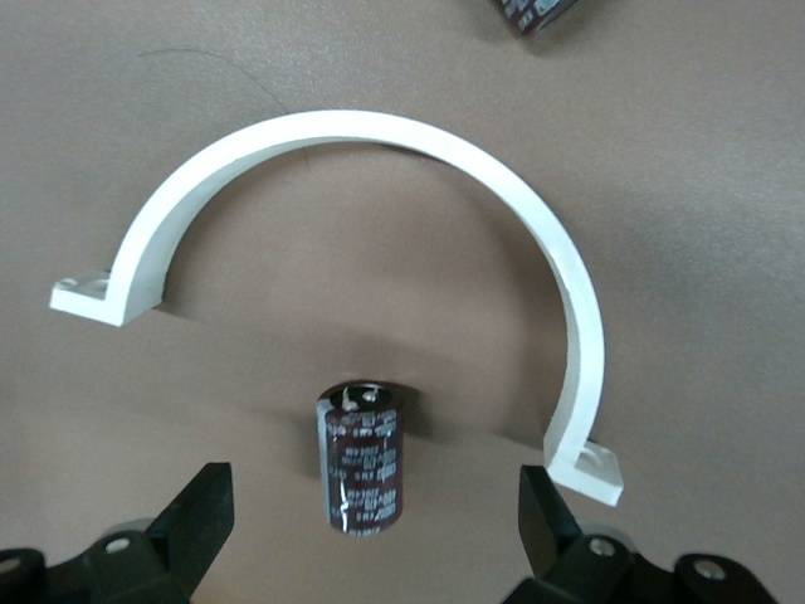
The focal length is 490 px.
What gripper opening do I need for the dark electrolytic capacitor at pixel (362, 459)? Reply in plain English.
Best guess: 0.028 m.
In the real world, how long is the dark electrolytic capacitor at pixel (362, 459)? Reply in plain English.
Probably 0.053 m.
